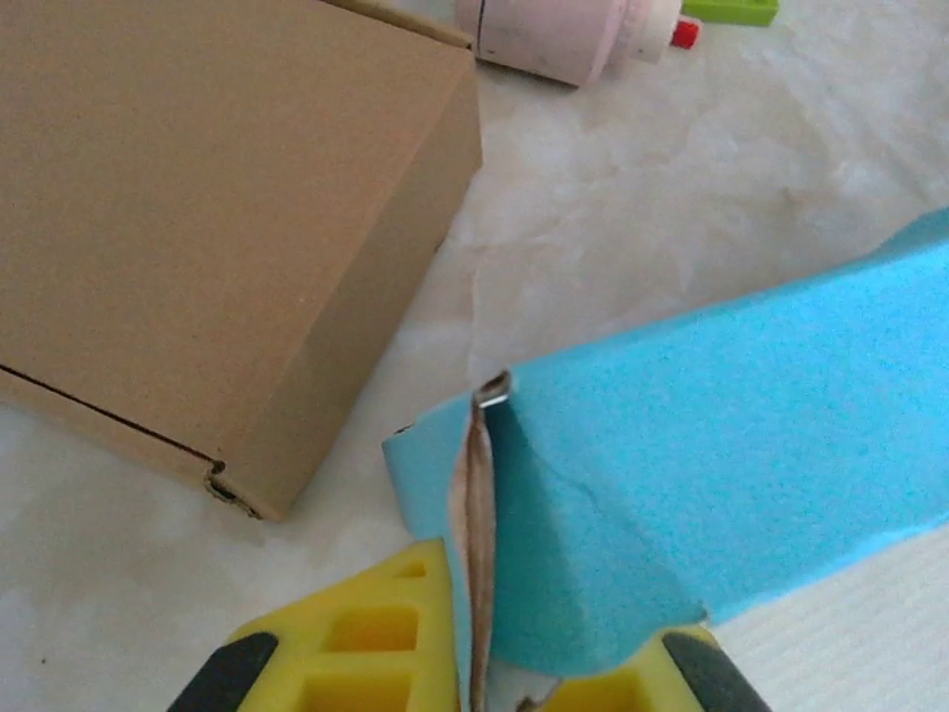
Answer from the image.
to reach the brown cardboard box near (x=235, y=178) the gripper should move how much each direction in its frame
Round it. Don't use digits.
left two inches, up two inches, forward three inches
